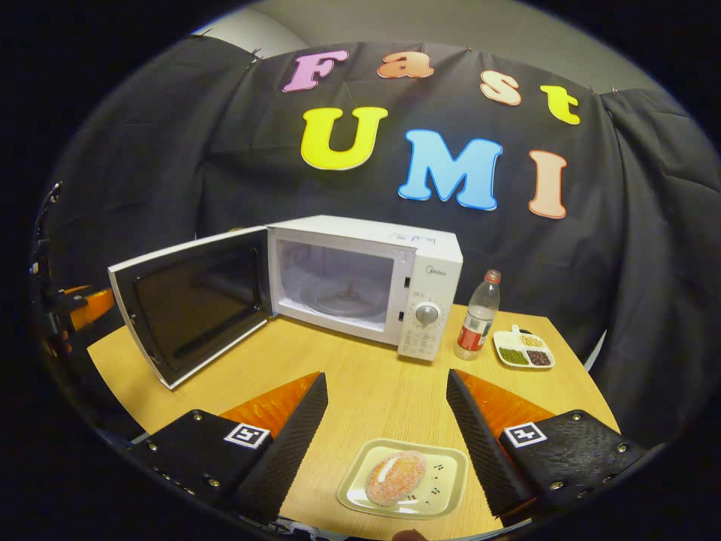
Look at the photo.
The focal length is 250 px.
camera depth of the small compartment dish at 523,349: 468 millimetres.
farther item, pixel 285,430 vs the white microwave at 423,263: The white microwave at 423,263.
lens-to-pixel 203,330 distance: 374 millimetres.
